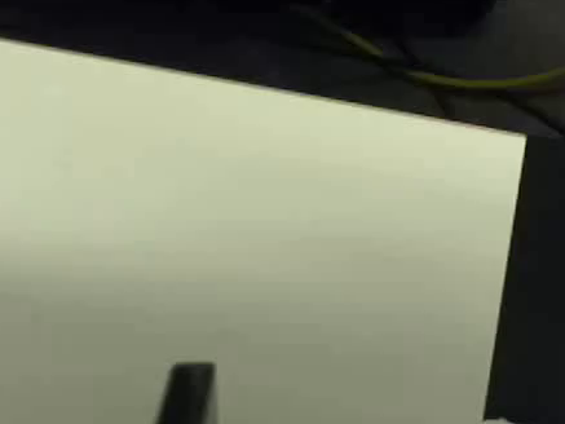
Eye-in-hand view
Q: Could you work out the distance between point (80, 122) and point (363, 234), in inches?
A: 5 inches
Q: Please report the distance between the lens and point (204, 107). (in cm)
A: 38 centimetres
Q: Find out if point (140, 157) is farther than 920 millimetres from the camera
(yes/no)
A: no
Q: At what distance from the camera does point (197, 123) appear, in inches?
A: 15 inches
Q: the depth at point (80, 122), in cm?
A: 39 centimetres
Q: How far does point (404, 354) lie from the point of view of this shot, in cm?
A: 38 centimetres
